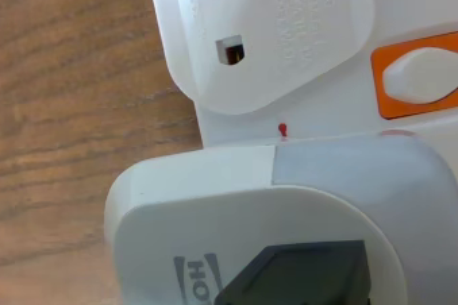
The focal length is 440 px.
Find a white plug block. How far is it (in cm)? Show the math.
Pixel: (265, 6)
Endpoints: (160, 22), (373, 22)
Size in the image = 373 - 160 = 213 px
Actual size: about 4.8 cm
Depth = focal length * actual size / size in the image = 440 * 4.8 / 213 = 9.9 cm
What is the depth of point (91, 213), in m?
0.157
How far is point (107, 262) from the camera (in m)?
0.159
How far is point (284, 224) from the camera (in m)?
0.071
